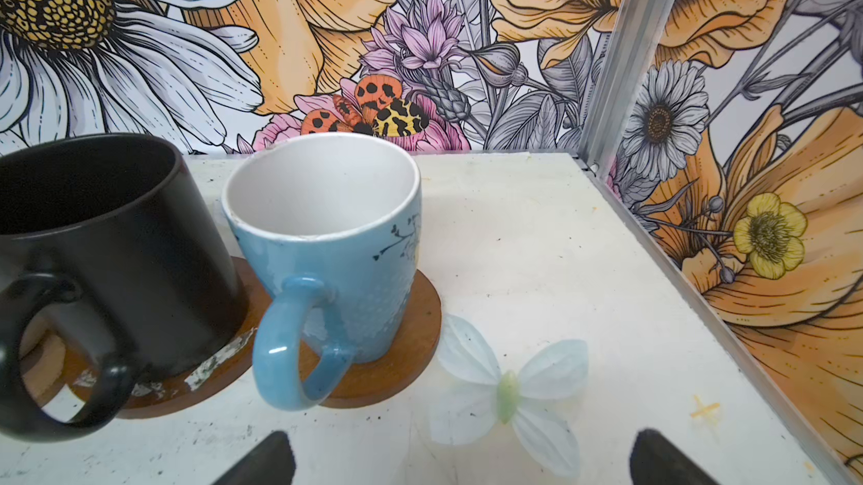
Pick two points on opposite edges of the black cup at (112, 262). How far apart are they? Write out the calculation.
True size ≈ 13.2 cm
Edges: (112, 134), (112, 417)
Size in the image = 417 − 134 = 283 px
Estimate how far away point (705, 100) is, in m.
0.337
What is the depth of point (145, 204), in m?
0.146
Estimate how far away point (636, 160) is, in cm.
43.8
